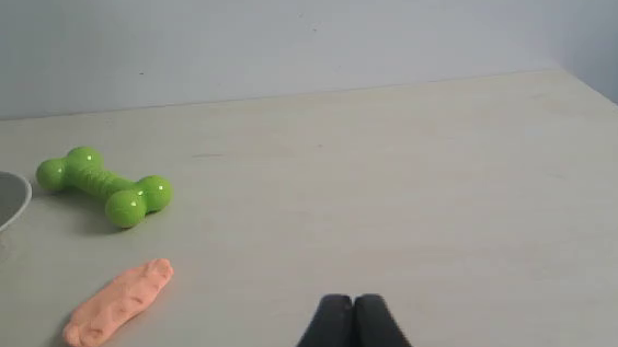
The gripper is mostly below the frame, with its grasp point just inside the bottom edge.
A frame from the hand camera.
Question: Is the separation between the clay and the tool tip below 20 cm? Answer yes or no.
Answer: no

